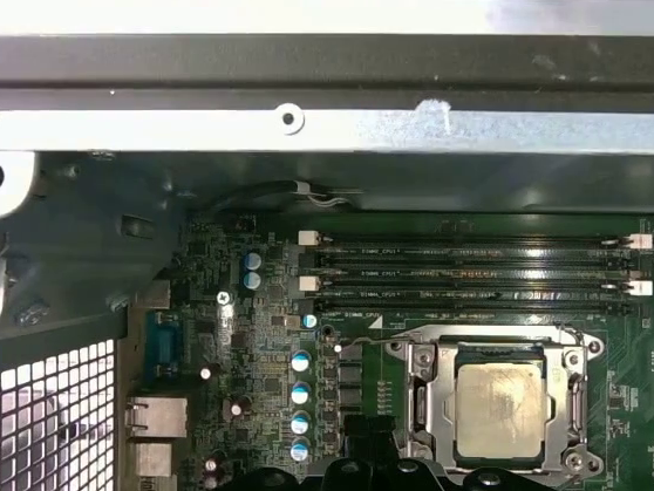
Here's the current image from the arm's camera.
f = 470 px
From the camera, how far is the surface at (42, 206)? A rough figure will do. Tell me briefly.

The depth of the surface at (42, 206) is 10 centimeters.

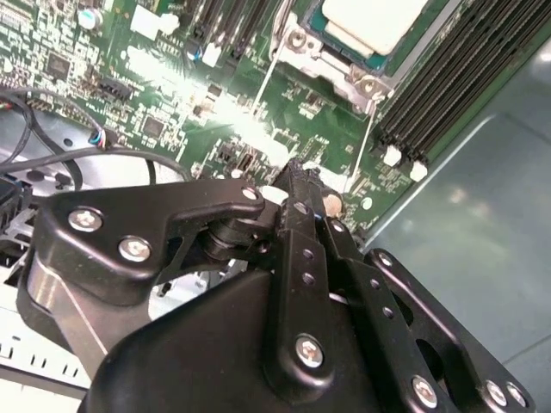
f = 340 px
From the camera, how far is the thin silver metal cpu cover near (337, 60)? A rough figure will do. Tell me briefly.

The depth of the thin silver metal cpu cover near (337, 60) is 18 centimeters.

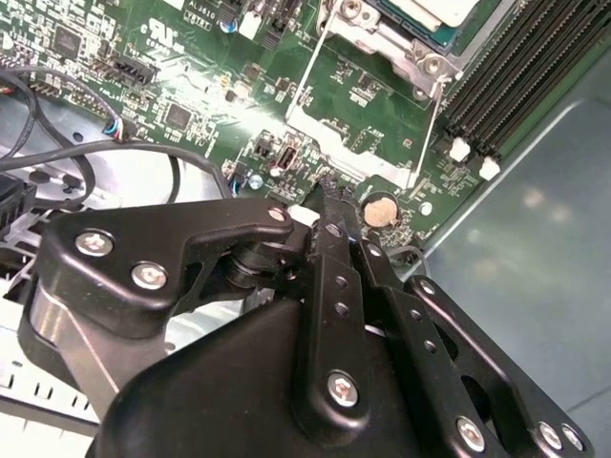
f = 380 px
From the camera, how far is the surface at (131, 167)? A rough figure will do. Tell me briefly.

The depth of the surface at (131, 167) is 23 centimeters.

